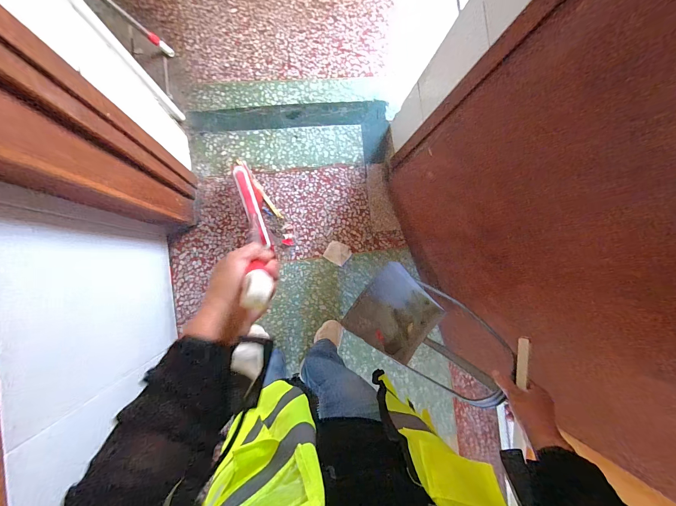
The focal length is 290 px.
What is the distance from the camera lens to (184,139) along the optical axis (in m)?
1.039

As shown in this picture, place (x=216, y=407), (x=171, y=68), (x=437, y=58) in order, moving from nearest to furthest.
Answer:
(x=216, y=407) < (x=437, y=58) < (x=171, y=68)

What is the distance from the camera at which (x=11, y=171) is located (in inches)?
19.30

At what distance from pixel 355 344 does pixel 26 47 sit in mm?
1119

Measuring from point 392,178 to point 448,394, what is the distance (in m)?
0.931

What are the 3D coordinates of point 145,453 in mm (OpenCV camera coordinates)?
(-150, 157, 224)

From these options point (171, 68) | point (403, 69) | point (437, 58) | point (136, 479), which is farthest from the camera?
point (403, 69)

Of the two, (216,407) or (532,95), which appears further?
(532,95)

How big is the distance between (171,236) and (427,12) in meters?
1.344

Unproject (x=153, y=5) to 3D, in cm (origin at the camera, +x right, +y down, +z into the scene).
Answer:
(-67.6, -91.1, 105.5)

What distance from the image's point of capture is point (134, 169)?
70.2 cm

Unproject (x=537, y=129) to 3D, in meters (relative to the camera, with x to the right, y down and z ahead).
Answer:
(0.348, -0.216, 0.501)

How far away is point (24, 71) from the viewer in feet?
1.322

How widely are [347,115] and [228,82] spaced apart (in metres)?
0.469

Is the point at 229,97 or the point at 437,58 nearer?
the point at 437,58

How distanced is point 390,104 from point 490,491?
1.230 meters

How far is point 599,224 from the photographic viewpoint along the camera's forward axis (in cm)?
43.8

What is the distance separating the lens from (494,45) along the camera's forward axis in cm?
55.7

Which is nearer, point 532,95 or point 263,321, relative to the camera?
point 532,95

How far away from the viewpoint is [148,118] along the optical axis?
822mm

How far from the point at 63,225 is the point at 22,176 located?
0.142 meters

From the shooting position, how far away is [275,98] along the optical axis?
3.664 ft

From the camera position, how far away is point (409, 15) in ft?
3.862
